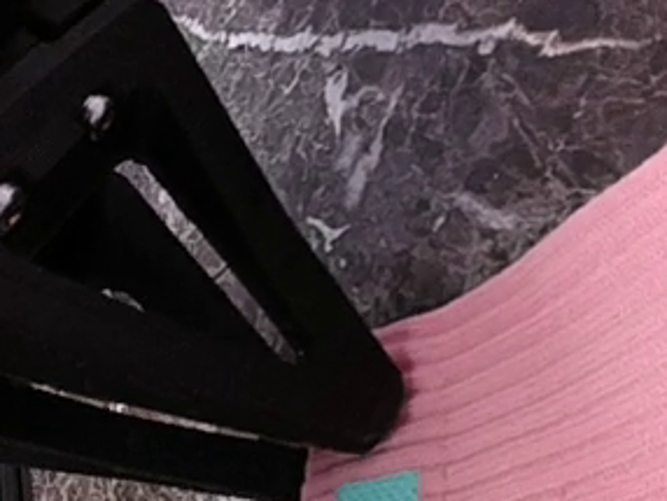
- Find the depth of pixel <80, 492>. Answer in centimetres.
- 25.2 cm
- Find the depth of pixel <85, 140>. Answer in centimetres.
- 11.4 cm
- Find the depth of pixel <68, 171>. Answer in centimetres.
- 11.4 cm
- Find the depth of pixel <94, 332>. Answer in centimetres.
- 10.3 cm
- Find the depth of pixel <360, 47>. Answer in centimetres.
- 18.9 cm
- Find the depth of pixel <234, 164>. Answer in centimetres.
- 11.9 cm
